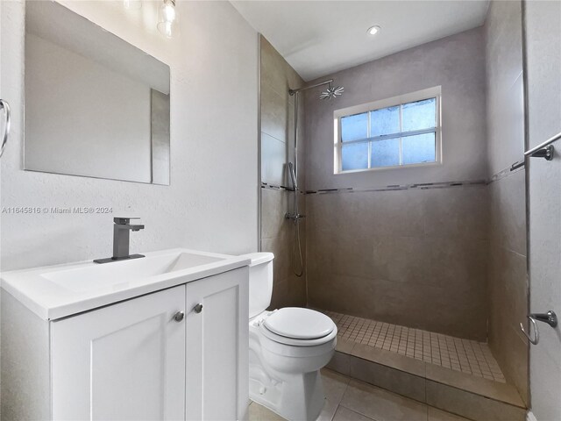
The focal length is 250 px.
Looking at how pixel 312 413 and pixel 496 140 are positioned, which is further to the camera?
pixel 496 140

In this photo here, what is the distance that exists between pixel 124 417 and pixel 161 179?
3.02 ft

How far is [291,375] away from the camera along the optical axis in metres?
1.30

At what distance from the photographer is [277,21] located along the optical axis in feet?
5.92

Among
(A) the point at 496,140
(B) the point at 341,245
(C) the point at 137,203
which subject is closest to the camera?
(C) the point at 137,203

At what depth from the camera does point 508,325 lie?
4.64 feet

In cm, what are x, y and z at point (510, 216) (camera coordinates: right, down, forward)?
(131, 3, 140)

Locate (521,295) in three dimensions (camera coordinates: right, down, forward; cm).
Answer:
(122, 43, 123)

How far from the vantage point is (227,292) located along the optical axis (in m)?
0.86

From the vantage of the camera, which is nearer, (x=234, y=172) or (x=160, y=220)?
(x=160, y=220)

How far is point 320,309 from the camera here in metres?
2.47

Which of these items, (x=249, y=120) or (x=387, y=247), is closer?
(x=249, y=120)

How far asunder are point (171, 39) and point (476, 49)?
2.18m

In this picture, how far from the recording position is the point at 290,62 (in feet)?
7.55

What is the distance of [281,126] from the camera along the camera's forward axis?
7.20 feet

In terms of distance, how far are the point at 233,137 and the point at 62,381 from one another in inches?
57.3

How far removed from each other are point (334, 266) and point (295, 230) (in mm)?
523

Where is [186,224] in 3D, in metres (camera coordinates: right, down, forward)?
(-0.51, 0.07, 1.33)

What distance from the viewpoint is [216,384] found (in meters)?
0.82

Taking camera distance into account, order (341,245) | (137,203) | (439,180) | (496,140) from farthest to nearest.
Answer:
(341,245)
(439,180)
(496,140)
(137,203)

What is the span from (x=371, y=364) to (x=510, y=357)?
0.76 m

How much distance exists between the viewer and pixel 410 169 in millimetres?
2111

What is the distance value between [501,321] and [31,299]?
2.22 m
